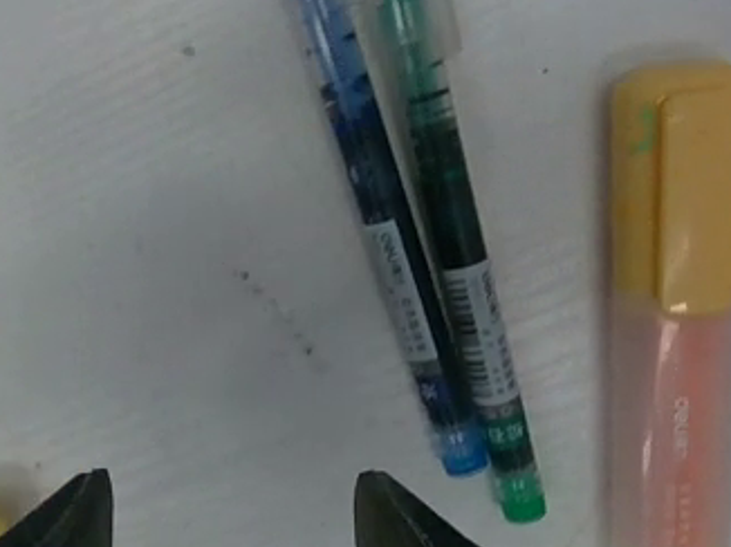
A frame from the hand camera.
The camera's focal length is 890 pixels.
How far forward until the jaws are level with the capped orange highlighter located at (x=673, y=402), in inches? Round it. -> approx. 1 inch
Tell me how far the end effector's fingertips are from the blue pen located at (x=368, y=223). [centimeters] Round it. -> approx. 6 centimeters
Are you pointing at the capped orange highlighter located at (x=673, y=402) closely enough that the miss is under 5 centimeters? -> no
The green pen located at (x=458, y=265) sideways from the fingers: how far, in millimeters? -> right: 44 millimeters
